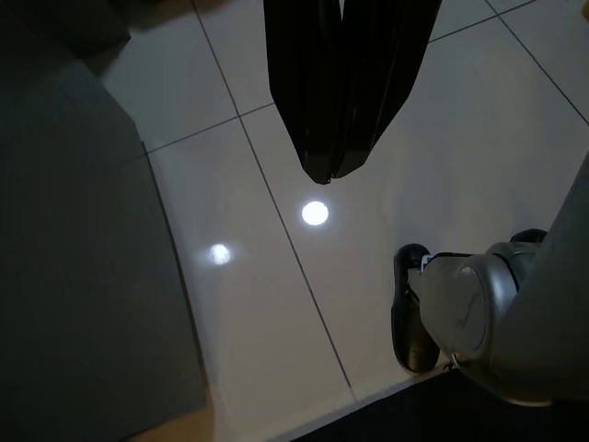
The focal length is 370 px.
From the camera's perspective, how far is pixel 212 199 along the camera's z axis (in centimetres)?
67.5

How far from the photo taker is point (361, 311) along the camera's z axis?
0.61 m

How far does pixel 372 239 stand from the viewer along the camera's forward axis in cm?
63.8

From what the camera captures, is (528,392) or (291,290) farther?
(291,290)

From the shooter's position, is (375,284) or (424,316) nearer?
(424,316)

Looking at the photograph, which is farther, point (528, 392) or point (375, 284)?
point (375, 284)

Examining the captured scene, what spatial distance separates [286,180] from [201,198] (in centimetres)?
16.2

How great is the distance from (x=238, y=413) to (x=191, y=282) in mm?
230

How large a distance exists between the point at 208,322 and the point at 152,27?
0.68 meters

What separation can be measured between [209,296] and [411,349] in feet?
1.12

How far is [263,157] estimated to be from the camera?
0.70m

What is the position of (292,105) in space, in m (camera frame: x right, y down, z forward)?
(-0.001, -0.025, 0.076)

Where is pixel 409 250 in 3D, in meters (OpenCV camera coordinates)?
(0.189, 0.037, 0.597)

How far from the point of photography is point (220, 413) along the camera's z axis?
0.59m

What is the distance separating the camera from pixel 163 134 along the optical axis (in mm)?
726

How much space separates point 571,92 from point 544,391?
70.3 cm

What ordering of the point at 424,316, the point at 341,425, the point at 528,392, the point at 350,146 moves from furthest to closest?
the point at 341,425 > the point at 424,316 > the point at 528,392 > the point at 350,146

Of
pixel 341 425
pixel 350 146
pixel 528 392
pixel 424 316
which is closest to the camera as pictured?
pixel 350 146

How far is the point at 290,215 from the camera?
0.66 m

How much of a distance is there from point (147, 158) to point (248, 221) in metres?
0.24

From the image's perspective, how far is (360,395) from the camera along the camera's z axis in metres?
0.58

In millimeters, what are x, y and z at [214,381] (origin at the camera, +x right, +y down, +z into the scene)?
(-132, 255, 599)

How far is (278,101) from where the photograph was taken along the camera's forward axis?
80mm
